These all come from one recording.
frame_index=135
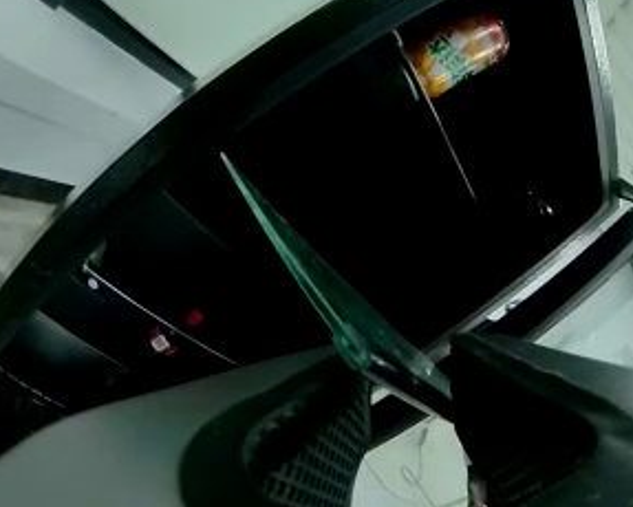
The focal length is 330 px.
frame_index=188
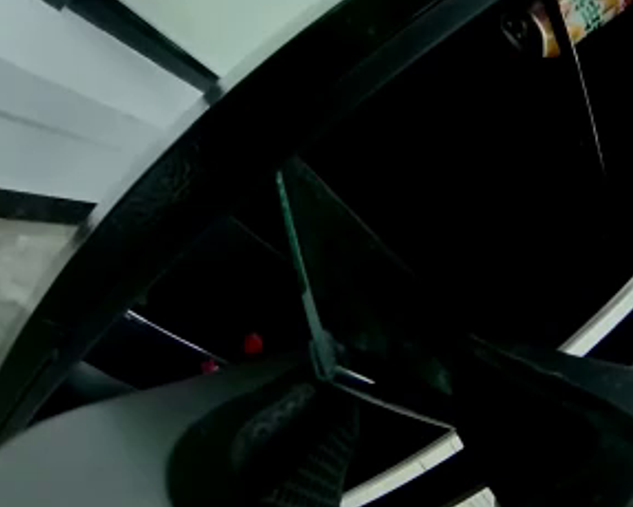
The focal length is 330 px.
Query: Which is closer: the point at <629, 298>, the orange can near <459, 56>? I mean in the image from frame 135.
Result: the orange can near <459, 56>
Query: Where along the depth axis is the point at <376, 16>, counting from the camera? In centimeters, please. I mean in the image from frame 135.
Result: 16.4 centimeters
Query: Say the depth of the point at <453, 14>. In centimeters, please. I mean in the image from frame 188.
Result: 9.3 centimeters
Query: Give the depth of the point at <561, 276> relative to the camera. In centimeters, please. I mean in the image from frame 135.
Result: 31.2 centimeters
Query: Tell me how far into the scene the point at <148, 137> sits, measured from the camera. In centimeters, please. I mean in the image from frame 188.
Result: 71.4 centimeters
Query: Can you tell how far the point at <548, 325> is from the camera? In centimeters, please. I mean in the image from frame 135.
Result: 30.4 centimeters
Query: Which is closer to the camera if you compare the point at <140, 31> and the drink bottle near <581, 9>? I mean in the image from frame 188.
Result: the drink bottle near <581, 9>
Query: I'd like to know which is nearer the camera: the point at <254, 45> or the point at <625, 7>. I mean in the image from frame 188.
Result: the point at <625, 7>
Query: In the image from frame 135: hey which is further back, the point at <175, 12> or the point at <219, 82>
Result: the point at <175, 12>
